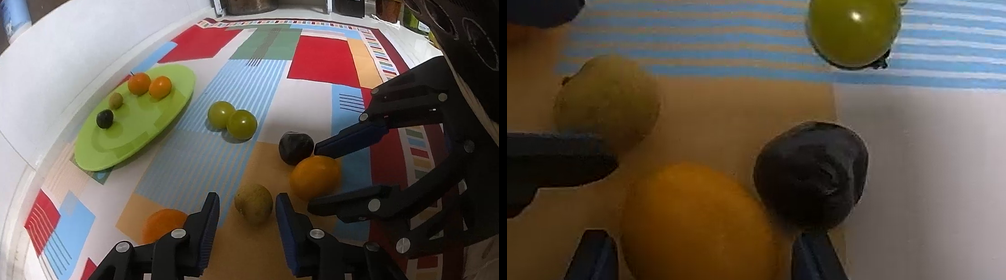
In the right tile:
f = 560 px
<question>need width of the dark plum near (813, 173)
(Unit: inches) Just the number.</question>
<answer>1</answer>
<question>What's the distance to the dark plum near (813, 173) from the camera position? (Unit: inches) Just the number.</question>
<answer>5</answer>
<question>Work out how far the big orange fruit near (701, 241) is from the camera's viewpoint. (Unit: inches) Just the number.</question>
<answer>4</answer>
